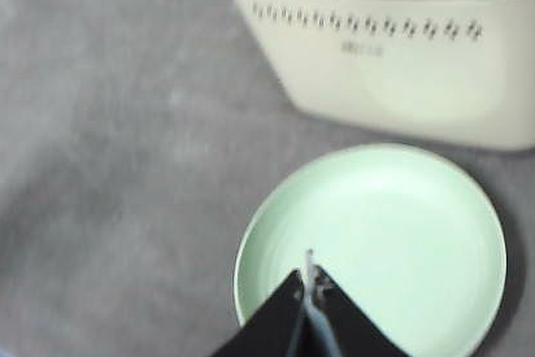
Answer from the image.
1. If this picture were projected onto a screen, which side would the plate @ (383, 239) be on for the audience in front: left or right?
right
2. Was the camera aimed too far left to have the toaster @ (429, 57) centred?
yes
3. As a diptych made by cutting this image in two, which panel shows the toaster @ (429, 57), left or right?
right
